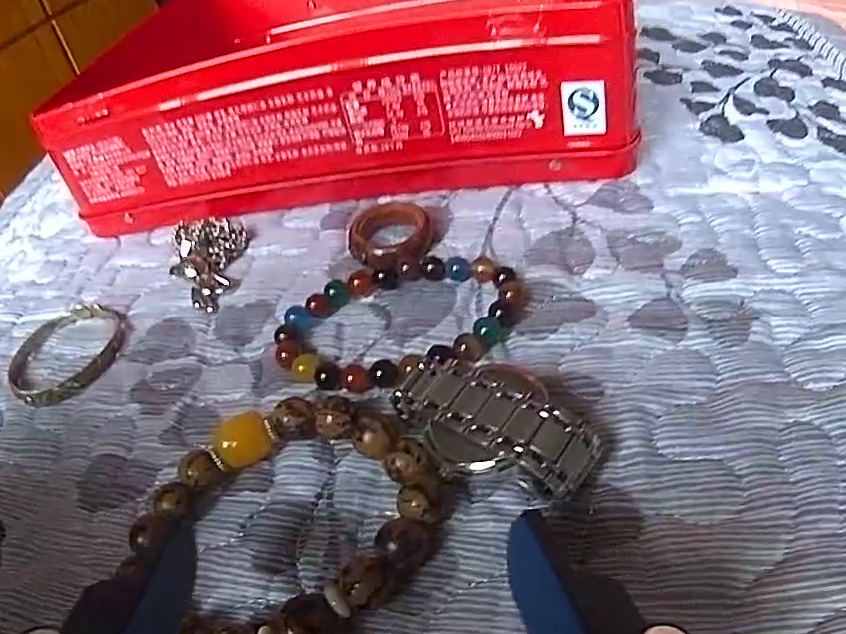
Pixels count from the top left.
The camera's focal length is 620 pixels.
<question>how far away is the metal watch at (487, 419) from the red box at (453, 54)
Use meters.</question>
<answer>0.123</answer>
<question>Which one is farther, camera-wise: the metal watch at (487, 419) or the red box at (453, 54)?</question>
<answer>red box</answer>
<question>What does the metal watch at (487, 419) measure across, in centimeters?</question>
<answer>2.5</answer>
